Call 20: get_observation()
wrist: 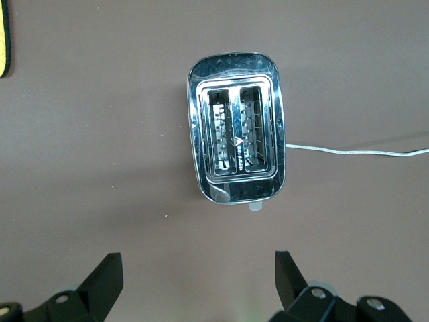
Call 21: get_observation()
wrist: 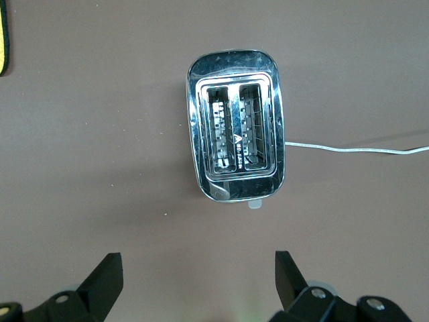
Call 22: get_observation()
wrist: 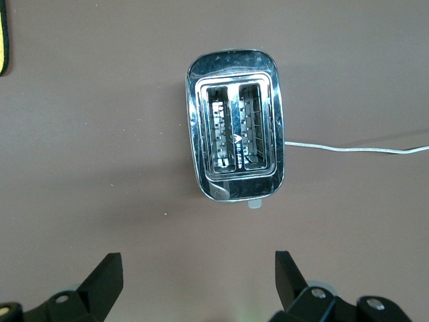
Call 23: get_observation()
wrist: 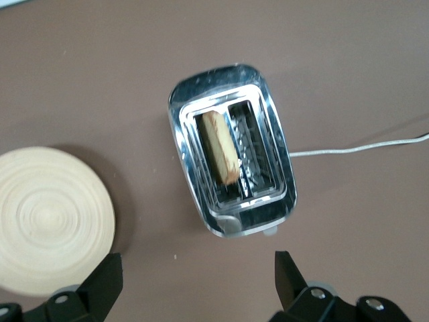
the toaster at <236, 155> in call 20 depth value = 0.44 m
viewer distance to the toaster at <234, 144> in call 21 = 0.44 m
